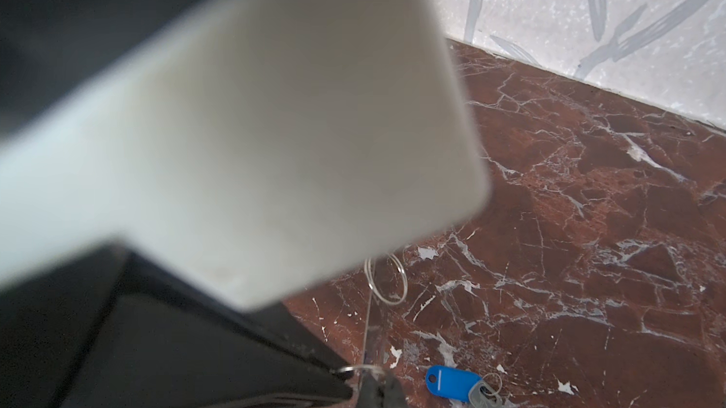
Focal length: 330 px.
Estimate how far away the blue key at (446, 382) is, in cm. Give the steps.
Actual span: about 3.8 cm
Endpoints: (425, 377), (472, 388)
Apparent span = sqrt((472 - 425)^2 + (388 - 377)^2) = 48 px
Depth = focal length * actual span / apparent span = 330 * 3.8 / 48 = 26.1 cm
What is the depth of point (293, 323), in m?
0.10
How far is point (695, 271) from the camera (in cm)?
31.2
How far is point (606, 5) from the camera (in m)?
0.46
